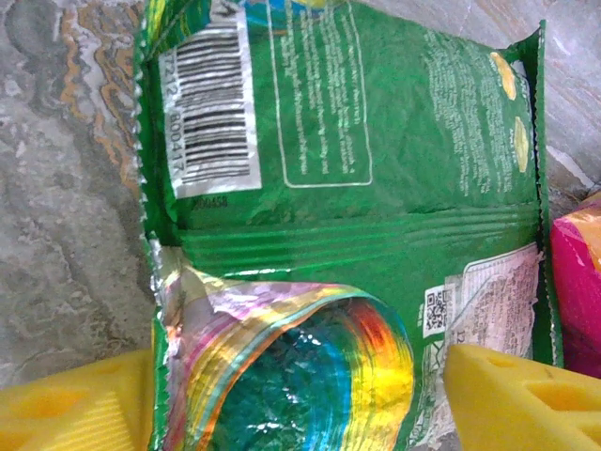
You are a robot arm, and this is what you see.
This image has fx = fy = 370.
1. Would packing the pink packet @ column 577, row 282 away shrink the tally of items left of the gripper in the camera's view? Answer in JSON.
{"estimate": "no"}
2. If the green packet @ column 357, row 132 and the pink packet @ column 577, row 282 were lined up directly in front of the lens without changing how far each is from it, which would be at least partly hidden, the green packet @ column 357, row 132 or the pink packet @ column 577, row 282? Answer in JSON.
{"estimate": "the pink packet"}
3. If depth keying removed only the more distant of the pink packet @ column 577, row 282 and the green packet @ column 357, row 132, would the green packet @ column 357, row 132 disappear from the picture? Answer in JSON.
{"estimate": "no"}
4. Reading the image line by line, starting at the top like a page of text, which of the pink packet @ column 577, row 282 or the green packet @ column 357, row 132 comes later? Answer in JSON.
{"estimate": "the pink packet"}
5. To push the pink packet @ column 577, row 282 away from the green packet @ column 357, row 132, should I put my hand on the left or right side of the pink packet @ column 577, row 282, as seen from the camera? Answer in JSON.
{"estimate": "left"}
